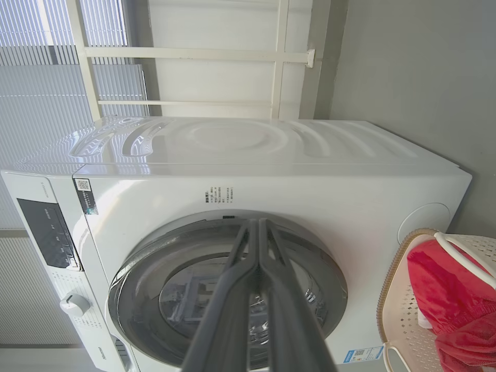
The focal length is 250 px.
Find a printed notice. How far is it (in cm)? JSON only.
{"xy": [219, 195], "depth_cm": 41.5}
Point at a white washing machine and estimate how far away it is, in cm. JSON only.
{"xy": [137, 197], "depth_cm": 40.8}
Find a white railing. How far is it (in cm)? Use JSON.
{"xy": [277, 56], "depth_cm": 105.5}
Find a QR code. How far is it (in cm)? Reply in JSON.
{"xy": [81, 182], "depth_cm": 38.5}
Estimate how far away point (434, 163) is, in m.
0.468
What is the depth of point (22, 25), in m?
0.970
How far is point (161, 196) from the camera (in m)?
0.412
